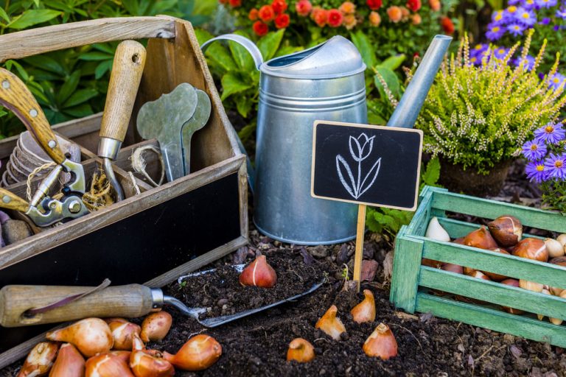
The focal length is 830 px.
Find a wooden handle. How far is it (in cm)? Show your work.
Pixel: (122, 89)
Edge pixels: (111, 138), (133, 40)
Size in pixels = sqrt((133 - 111)^2 + (138 - 40)^2) = 100 px
True size ≈ 12.6 cm
Distance = focal length * true size / size in pixels = 830 * 12.6 / 100 = 104.6 cm
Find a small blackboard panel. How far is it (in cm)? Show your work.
Pixel: (367, 163)
Edge pixels: (312, 154), (418, 172)
Size in pixels = sqrt((418 - 312)^2 + (172 - 154)^2) = 108 px
True size ≈ 13.1 cm
Distance = focal length * true size / size in pixels = 830 * 13.1 / 108 = 100.7 cm
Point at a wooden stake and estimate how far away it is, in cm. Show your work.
Pixel: (359, 244)
Edge pixels: (357, 290), (362, 204)
Size in pixels = sqrt((362 - 357)^2 + (290 - 204)^2) = 86 px
True size ≈ 10.8 cm
Distance = focal length * true size / size in pixels = 830 * 10.8 / 86 = 104.2 cm
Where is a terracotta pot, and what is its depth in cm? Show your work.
Pixel: (473, 178)
Edge pixels: (440, 177), (505, 179)
Size in pixels = sqrt((505 - 440)^2 + (179 - 177)^2) = 65 px
True size ≈ 10.0 cm
Distance = focal length * true size / size in pixels = 830 * 10.0 / 65 = 127.7 cm
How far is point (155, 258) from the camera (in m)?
1.050
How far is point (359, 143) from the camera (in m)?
1.006
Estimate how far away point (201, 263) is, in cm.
111.3
